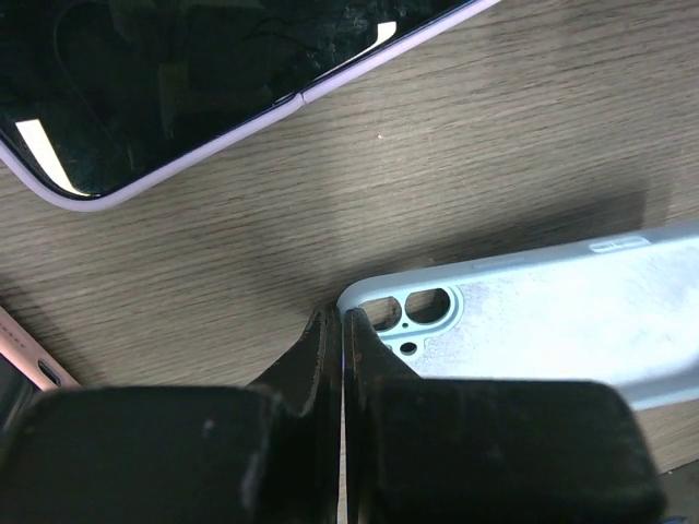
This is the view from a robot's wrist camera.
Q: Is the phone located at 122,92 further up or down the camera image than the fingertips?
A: up
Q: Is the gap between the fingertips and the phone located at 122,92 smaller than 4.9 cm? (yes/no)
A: no
